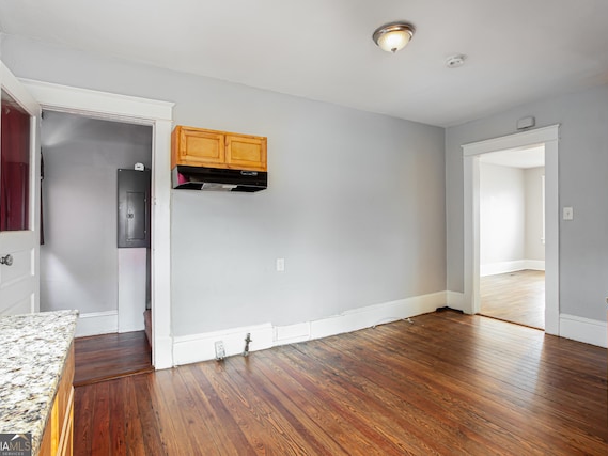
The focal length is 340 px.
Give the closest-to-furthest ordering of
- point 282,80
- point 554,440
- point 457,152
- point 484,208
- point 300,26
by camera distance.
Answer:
point 554,440
point 300,26
point 282,80
point 457,152
point 484,208

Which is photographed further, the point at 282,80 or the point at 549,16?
the point at 282,80

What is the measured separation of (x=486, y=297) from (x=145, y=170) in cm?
541

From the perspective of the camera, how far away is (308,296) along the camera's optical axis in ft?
12.0

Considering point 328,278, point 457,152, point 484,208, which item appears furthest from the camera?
point 484,208

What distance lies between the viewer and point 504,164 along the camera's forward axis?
8257mm

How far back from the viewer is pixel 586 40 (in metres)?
2.52

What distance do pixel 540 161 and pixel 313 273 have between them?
705cm

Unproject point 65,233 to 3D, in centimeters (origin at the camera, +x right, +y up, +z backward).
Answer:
(-264, -6, -378)

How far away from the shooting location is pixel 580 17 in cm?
224

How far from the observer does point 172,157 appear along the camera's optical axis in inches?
114

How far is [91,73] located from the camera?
267 centimetres

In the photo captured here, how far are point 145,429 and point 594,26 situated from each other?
3969mm

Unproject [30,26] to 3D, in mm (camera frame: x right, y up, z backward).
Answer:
(-1856, 1370, -2318)

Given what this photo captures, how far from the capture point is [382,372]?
2.83m

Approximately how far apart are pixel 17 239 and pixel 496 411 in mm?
3226

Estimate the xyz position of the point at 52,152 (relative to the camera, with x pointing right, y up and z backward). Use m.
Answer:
(-2.72, 0.82, -3.71)

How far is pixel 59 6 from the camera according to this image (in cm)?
212

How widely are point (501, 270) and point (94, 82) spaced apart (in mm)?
8724

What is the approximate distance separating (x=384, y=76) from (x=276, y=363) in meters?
2.79

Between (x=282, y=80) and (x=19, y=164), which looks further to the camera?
(x=282, y=80)

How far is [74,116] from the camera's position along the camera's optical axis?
3.79 metres

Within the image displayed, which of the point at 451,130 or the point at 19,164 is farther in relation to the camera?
the point at 451,130
